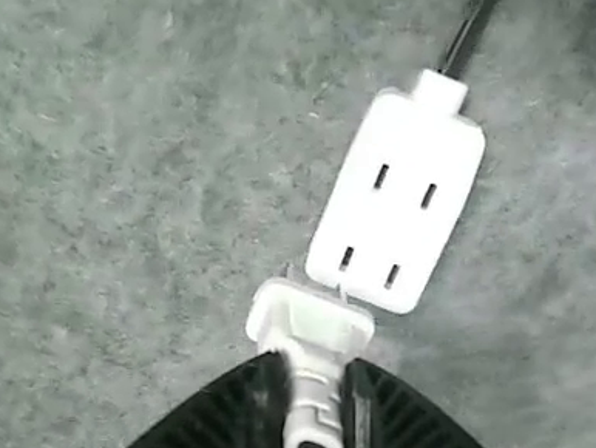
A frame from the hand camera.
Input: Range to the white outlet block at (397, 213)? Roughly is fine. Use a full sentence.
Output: From the lens, the white outlet block at (397, 213) is about 6 inches away.
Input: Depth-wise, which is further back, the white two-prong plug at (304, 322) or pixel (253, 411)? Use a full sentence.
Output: Measured from the camera, the farther of the white two-prong plug at (304, 322) and pixel (253, 411) is the white two-prong plug at (304, 322).
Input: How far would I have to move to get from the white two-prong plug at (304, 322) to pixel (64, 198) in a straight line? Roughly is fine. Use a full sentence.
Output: From the white two-prong plug at (304, 322) to pixel (64, 198) it is 3 inches.
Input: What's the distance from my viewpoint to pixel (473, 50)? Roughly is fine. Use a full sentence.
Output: In this image, the depth of pixel (473, 50) is roughly 7 inches.
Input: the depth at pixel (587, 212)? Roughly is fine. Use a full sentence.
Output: Measured from the camera, pixel (587, 212) is 7 inches away.
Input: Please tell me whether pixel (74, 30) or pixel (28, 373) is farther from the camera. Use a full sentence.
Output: Of the two, pixel (74, 30) and pixel (28, 373), the farther is pixel (28, 373).
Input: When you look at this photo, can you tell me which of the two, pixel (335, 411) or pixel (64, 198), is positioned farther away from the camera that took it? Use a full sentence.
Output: Of pixel (335, 411) and pixel (64, 198), the camera is farther from pixel (64, 198).
